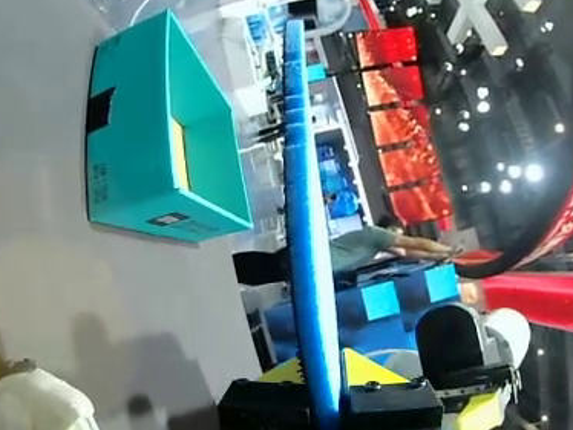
(1) Need to know the nearer one: the insole @ (304, 219) or the surface at (507, 175).
Solution: The insole @ (304, 219), by the look of it.
(2) Need to know the nearer one: the surface at (566, 181) or the surface at (506, 43).
Solution: The surface at (566, 181), by the look of it.
(3) Need to know the nearer one: the surface at (399, 101) or the surface at (379, 329).
Solution: The surface at (379, 329), by the look of it.
(4) Distance of the surface at (157, 392) from the lens?
Solution: Roughly 0.39 metres from the viewpoint.
(5) Please tell me the depth of the surface at (140, 92) as seen from the camera.
Solution: Somewhere near 0.38 metres.
(6) What distance separates the insole @ (304, 219) from the surface at (379, 329)?
Solution: Close to 2.24 metres.
